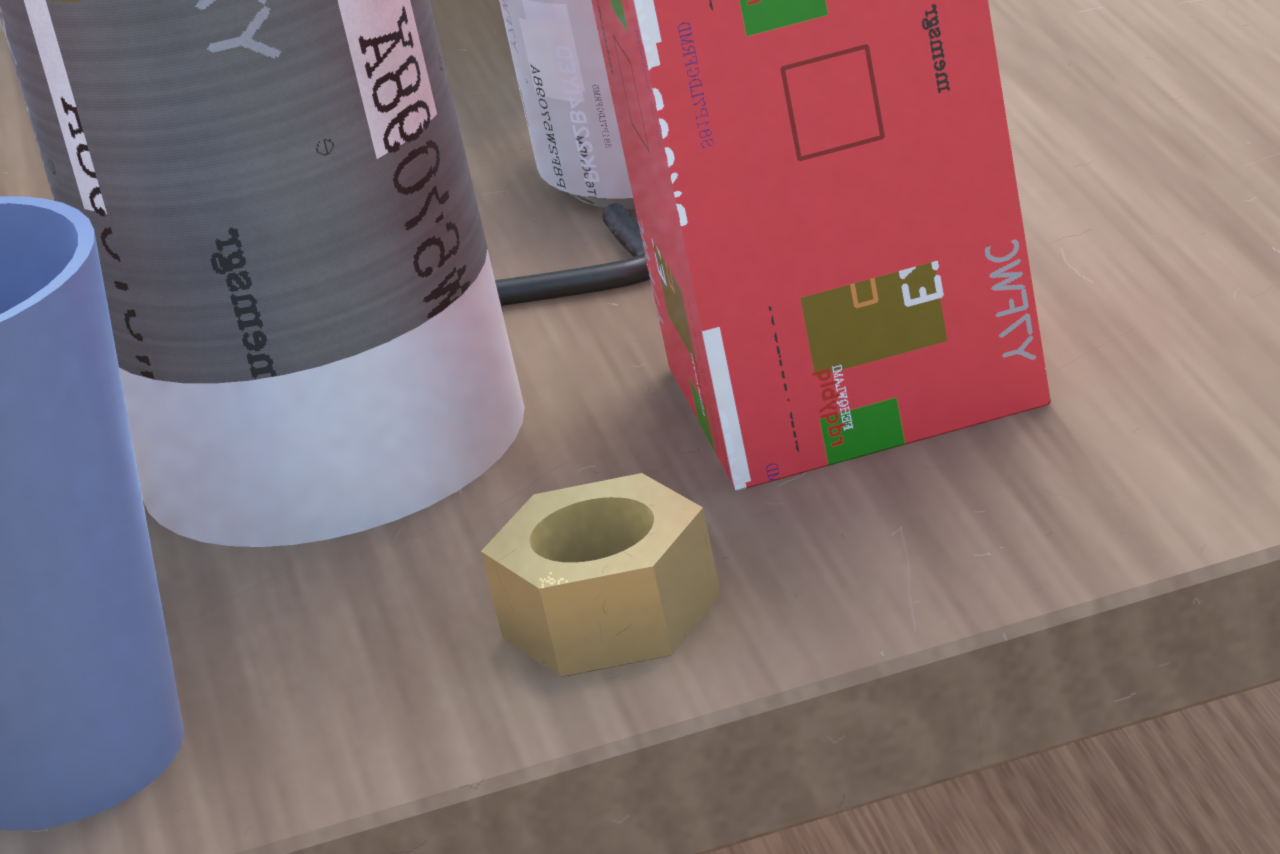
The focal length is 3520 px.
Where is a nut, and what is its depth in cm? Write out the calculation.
Position in the image: (602, 574)
Edges: (492, 596), (712, 553)
Span in the image = sqrt((712 - 492)^2 + (596 - 553)^2) = 224 px
Real span: about 4.4 cm
Distance from the camera = focal length * real span / span in the image = 3520 * 4.4 / 224 = 69.1 cm
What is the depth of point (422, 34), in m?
0.733
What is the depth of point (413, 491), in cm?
75.2
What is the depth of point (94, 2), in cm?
69.7
